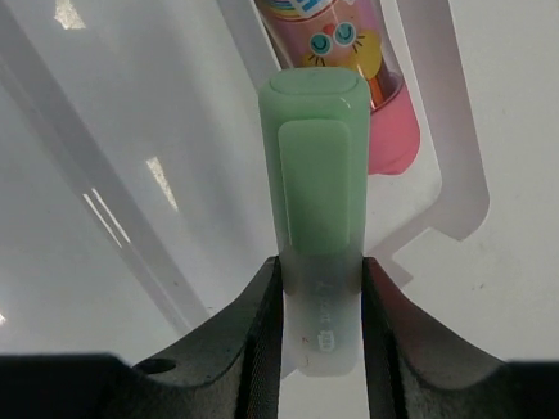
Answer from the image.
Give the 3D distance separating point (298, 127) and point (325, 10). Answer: 0.089 metres
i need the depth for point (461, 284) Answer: 0.326 metres
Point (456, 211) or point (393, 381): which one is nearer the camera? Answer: Point (393, 381)
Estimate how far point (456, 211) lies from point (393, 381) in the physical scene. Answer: 0.214 metres
